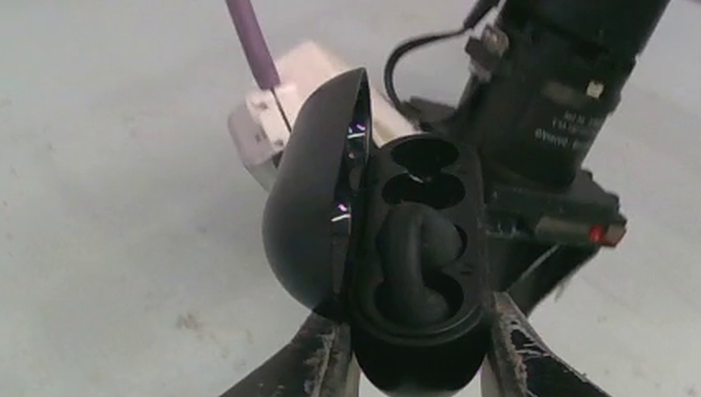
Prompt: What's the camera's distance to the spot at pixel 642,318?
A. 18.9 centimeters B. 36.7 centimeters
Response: B. 36.7 centimeters

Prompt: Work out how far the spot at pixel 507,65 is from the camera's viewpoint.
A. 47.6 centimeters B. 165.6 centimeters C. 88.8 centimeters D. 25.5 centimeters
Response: D. 25.5 centimeters

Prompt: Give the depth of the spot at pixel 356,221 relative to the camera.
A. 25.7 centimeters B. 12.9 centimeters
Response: B. 12.9 centimeters

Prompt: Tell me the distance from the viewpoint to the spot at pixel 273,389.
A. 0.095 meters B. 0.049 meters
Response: A. 0.095 meters

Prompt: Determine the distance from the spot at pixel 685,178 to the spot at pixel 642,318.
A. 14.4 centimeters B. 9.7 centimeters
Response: A. 14.4 centimeters

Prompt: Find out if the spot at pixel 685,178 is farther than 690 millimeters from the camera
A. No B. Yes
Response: A. No

